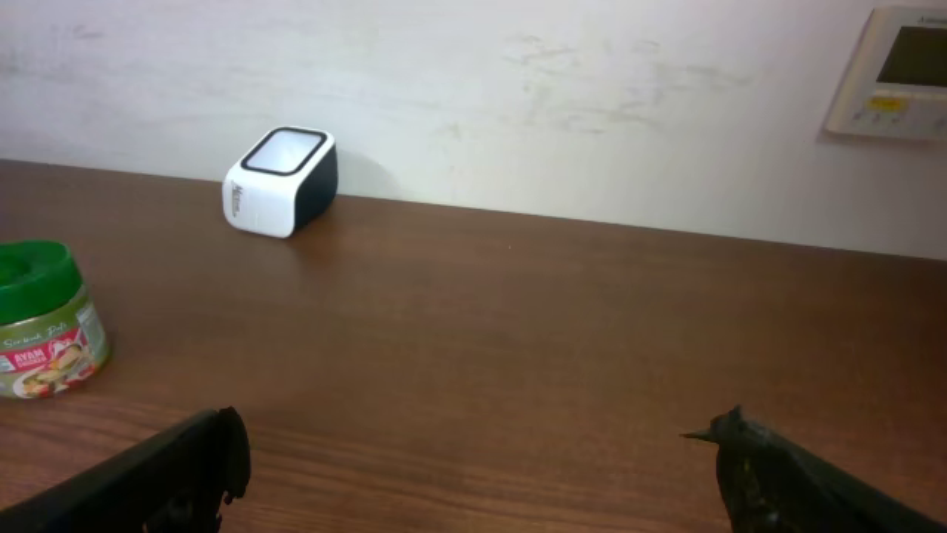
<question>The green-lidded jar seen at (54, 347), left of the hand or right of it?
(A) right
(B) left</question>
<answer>(B) left</answer>
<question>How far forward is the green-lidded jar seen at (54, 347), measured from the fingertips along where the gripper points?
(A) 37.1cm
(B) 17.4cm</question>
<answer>(B) 17.4cm</answer>
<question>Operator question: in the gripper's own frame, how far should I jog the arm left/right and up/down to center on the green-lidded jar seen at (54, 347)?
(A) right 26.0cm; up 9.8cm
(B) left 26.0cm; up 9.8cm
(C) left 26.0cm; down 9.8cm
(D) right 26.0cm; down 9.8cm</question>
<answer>(C) left 26.0cm; down 9.8cm</answer>
